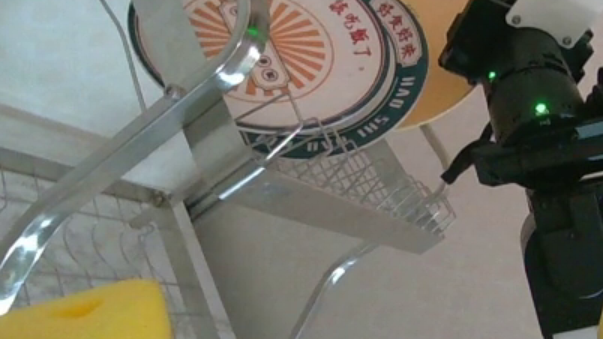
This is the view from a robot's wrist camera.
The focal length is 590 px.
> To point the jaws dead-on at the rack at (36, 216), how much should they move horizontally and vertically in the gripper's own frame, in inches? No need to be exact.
You'd move 8 inches left and 5 inches down.
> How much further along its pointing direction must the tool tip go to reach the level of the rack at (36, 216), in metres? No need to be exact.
0.18 metres from the fingertips.
